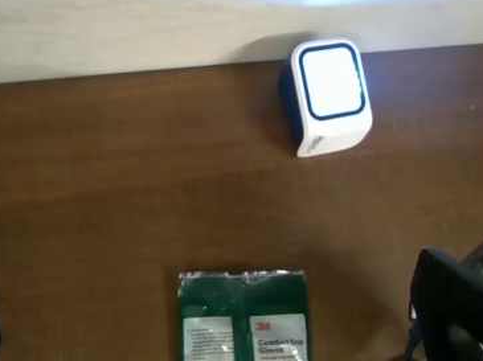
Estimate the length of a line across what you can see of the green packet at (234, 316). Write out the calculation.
Actual span ≈ 13.7 cm
Edge pixels: (180, 316), (307, 316)
Apparent span = 307 - 180 = 127 px
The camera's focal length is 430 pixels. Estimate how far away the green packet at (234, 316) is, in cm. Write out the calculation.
Distance from the camera = focal length · actual span / apparent span = 430 · 13.7 / 127 = 46.4 cm
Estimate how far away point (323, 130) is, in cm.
49.0
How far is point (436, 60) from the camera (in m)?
0.630
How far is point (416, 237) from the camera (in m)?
0.517
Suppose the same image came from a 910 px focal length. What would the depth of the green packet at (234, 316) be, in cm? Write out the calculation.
Distance from the camera = focal length · actual span / apparent span = 910 · 13.7 / 127 = 98.2 cm
